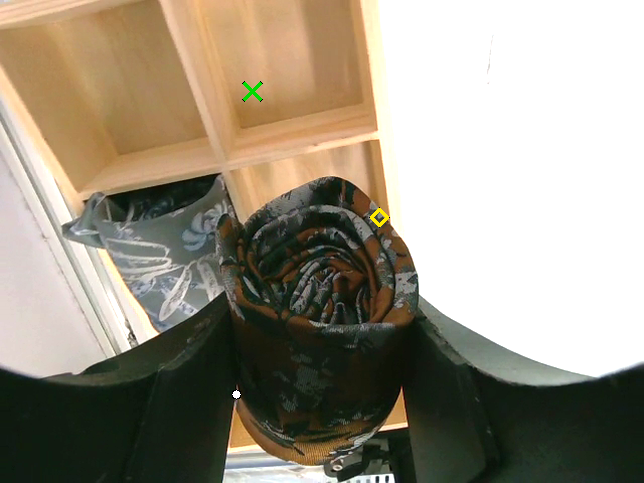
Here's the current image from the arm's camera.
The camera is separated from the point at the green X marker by 0.21 meters.
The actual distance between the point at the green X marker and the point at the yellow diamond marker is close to 0.13 meters.
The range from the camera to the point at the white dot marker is 0.13 meters.
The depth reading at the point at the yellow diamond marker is 0.12 meters.
